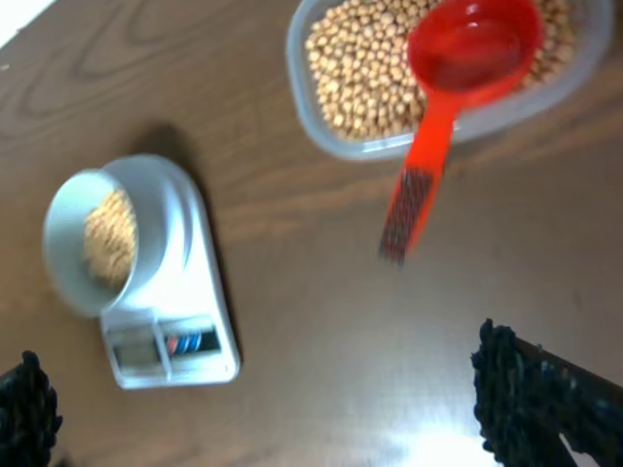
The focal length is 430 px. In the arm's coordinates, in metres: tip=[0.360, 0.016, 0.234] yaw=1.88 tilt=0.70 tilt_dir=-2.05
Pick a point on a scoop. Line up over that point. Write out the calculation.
Scoop: at (474, 41)
Going straight down, the gripper lands at: (426, 291)
Offset right in the picture ≈ 0.036 m
Offset up in the picture ≈ 0.149 m
Picture right, in the arm's axes = (cos(yaw), sin(yaw)) = (cos(1.88), sin(1.88)) = (-0.304, 0.953)
Picture up, in the arm's axes = (-sin(yaw), cos(yaw)) = (-0.953, -0.304)
Move = offset right × picture right + offset up × picture up = 0.036 × (-0.304, 0.953) + 0.149 × (-0.953, -0.304) = (-0.153, -0.011) m
New position = tip + move = (0.360, 0.016) + (-0.153, -0.011) = (0.207, 0.005) m
Length of the move = √((-0.153)² + (-0.011)²) = 0.153 m
Already lined up (within 0.02 m)? 0.153 ≥ 0.02, so no
